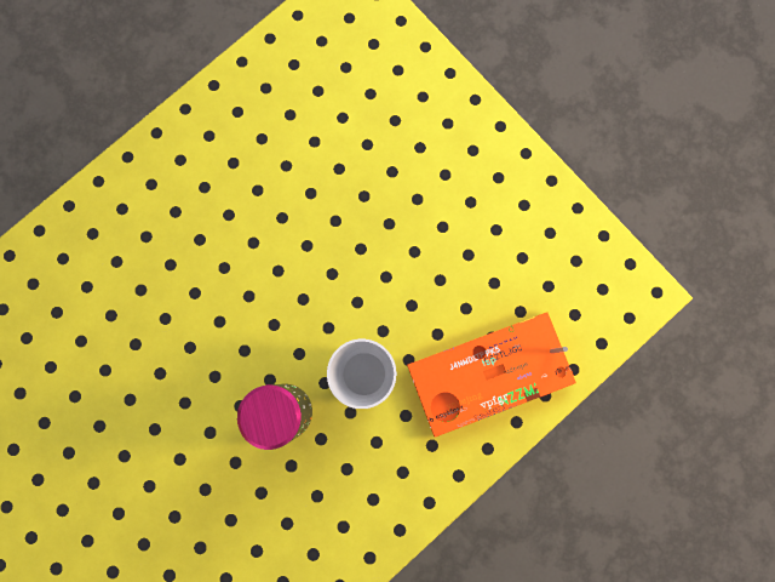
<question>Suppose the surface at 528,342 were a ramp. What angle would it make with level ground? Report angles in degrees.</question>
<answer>0</answer>
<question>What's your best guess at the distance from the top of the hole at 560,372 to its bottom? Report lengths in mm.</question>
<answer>5</answer>
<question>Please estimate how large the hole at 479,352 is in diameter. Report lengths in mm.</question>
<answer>16</answer>
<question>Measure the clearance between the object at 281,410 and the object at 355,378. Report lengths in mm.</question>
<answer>34</answer>
